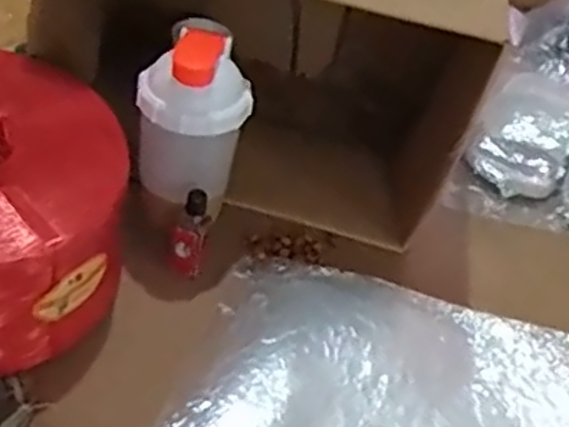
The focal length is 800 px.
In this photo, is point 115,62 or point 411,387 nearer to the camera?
point 411,387

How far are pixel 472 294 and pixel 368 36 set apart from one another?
321 mm

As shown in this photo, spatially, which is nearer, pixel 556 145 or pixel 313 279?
pixel 313 279

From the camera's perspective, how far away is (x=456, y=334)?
0.704 meters

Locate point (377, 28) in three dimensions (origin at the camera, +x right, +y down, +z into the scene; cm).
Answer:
(10.4, -20.9, 91.2)

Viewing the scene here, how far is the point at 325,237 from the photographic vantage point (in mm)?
803

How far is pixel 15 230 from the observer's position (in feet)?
1.795

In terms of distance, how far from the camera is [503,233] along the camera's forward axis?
0.863 metres

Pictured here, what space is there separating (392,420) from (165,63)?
1.115 feet

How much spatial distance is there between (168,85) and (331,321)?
240 millimetres

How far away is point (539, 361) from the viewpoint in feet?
2.279

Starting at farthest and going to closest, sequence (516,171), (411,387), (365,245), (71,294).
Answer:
(516,171), (365,245), (411,387), (71,294)

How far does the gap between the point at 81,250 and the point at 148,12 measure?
47.2 centimetres

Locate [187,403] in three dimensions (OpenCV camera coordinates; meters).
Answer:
(-0.074, 0.144, 0.607)

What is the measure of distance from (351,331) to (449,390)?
0.089 metres

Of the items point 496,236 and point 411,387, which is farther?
point 496,236

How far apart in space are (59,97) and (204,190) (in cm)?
15.4

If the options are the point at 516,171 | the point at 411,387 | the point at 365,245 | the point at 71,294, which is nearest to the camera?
the point at 71,294

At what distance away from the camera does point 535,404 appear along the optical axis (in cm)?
66.9

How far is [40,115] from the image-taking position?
67.3 cm

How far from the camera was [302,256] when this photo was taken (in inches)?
30.63

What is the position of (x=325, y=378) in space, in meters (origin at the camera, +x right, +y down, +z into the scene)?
(0.032, 0.131, 0.644)

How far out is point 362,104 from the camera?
0.916 meters
